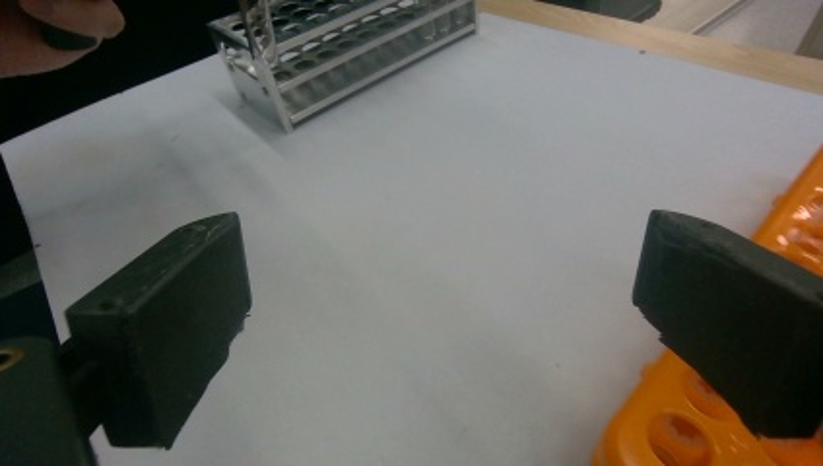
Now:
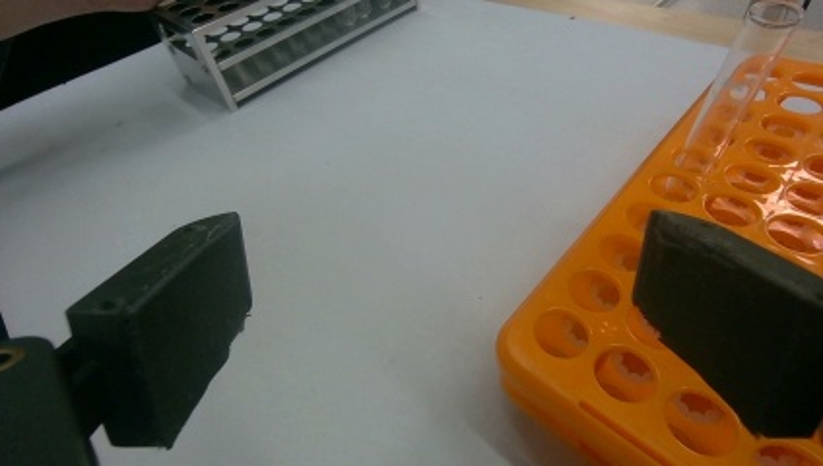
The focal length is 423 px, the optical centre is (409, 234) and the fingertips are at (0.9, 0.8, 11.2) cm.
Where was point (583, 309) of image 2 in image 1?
[702, 415]
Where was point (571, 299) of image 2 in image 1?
[688, 402]
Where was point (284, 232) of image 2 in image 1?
[340, 271]
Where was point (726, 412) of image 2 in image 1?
out of view
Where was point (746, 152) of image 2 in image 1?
out of view
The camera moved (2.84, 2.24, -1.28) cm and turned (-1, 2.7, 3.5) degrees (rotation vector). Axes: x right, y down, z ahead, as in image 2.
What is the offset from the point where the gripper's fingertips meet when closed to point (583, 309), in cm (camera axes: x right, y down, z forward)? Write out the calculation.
Match in image 1: (702, 415)
Lens distortion: small
Without the rotation = (702, 415) rotated by (1, -2.7, -3.5) degrees = (681, 384)
Parallax in x = 681 − 583 = 98 px
Pixels from centre = 681 − 409 = 272 px
Depth = (focal length × move right − pixels from centre × move ahead) / parallax = (423 × 2.84 − 272 × (-1.28)) / 98 = (1201.32 − (-348.16)) / 98 = 1549.48 / 98 = 15.8 cm
Right of the camera = (x − centre x) × depth / focal length = (583 − 409) × 15.8 / 423 = 6.5 cm
Down from the camera = (y − centre y) × depth / focal length = (309 − 234) × 15.8 / 423 = 2.8 cm
Offset = (right, down, depth) − fingertips = (6.5, 2.8, 15.8) − (0.9, 0.8, 11.2) = (5.6, 2.0, 4.6) cm
If I closed now, would that point be between the fingertips? no
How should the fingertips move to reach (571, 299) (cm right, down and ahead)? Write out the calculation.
Match in image 1: (688, 402)
Lens distortion: small
Without the rotation = (688, 402) rotated by (1, -2.7, -3.5) degrees = (668, 373)
Parallax in x = 668 − 571 = 97 px
Pixels from centre = 668 − 409 = 259 px
Depth = (focal length × move right − pixels from centre × move ahead) / parallax = (423 × 2.84 − 259 × (-1.28)) / 97 = (1201.32 − (-331.52)) / 97 = 1532.84 / 97 = 15.8 cm
Right of the camera = (x − centre x) × depth / focal length = (571 − 409) × 15.8 / 423 = 6.1 cm
Down from the camera = (y − centre y) × depth / focal length = (299 − 234) × 15.8 / 423 = 2.4 cm
Offset = (right, down, depth) − fingertips = (6.1, 2.4, 15.8) − (0.9, 0.8, 11.2) = (5.2, 1.6, 4.6) cm
If I closed now, would that point be between the fingertips? no
